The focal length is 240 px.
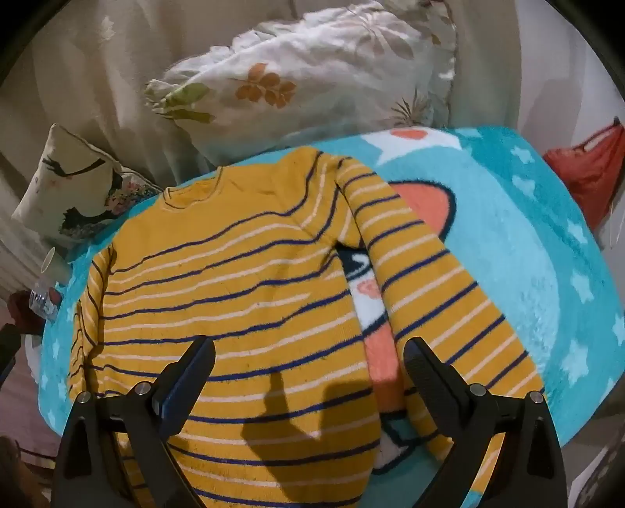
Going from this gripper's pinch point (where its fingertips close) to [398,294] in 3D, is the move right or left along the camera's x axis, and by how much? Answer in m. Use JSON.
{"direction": "right", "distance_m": 0.068}

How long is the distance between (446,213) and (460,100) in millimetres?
264

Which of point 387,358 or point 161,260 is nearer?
point 387,358

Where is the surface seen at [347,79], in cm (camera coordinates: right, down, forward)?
(5.3, -25.8, 25.0)

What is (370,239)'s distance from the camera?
0.21 m

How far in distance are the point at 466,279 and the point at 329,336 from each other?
0.13m

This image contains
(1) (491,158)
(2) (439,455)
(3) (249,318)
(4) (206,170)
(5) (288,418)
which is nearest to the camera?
(2) (439,455)

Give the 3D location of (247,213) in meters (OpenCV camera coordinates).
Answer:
(-0.073, -0.067, 0.276)

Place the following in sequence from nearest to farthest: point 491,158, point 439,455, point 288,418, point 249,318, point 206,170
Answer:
point 439,455 → point 288,418 → point 249,318 → point 491,158 → point 206,170

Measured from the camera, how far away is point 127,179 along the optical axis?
0.36m

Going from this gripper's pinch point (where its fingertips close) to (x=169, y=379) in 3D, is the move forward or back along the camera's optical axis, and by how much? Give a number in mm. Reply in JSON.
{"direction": "back", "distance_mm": 59}

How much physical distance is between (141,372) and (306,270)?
8.78 inches

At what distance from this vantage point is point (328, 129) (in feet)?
1.07

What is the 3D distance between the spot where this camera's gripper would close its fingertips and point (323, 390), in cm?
6.7

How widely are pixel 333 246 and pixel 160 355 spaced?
219mm

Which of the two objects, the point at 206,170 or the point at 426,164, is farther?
the point at 206,170

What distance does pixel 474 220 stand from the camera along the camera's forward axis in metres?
0.21

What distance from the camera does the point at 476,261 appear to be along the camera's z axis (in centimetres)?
19.3

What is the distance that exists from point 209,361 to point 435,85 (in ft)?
1.48

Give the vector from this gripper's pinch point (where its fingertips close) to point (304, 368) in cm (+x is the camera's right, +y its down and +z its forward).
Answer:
(-0.4, 4.2, 5.0)

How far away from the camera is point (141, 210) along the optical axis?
380mm

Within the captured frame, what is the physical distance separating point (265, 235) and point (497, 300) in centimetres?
24.0

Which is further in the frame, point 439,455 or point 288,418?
point 288,418

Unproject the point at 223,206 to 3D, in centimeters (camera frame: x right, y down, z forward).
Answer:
(-11.5, -8.4, 30.3)

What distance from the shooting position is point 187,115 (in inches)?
10.88

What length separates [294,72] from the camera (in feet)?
0.78

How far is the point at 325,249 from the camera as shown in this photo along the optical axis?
0.23m
